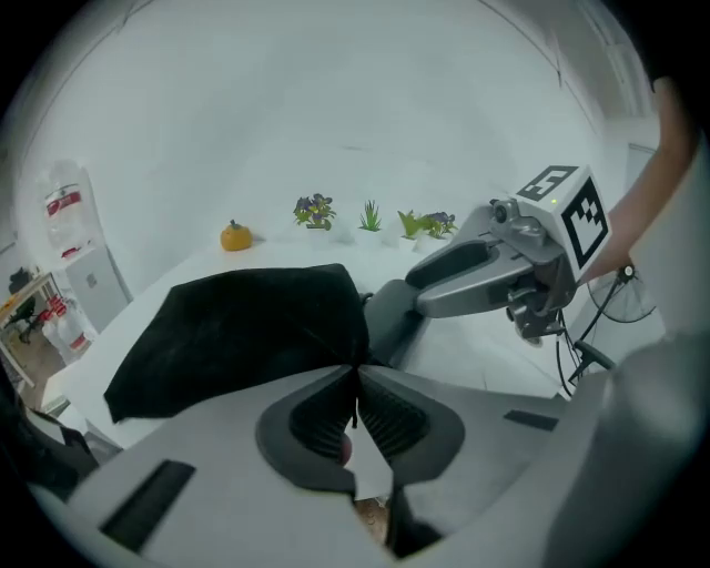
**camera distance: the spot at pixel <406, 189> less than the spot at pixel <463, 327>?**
no

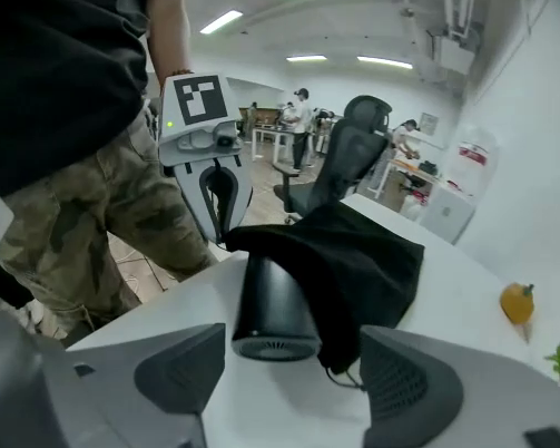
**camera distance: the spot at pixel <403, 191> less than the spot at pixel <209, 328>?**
no

